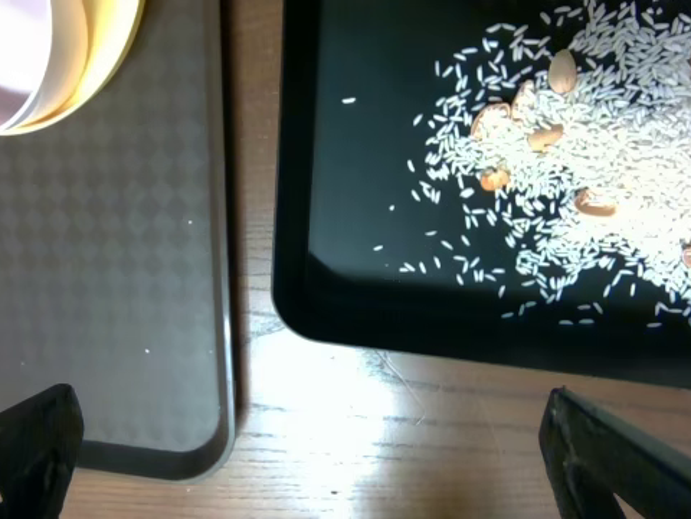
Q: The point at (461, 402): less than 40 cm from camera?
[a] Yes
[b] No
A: [a] Yes
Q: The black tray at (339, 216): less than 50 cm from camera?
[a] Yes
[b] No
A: [a] Yes
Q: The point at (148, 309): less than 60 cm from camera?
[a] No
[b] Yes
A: [b] Yes
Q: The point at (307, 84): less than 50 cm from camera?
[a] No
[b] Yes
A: [b] Yes
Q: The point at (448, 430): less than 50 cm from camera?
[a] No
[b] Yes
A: [b] Yes
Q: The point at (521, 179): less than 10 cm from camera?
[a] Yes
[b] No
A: [b] No
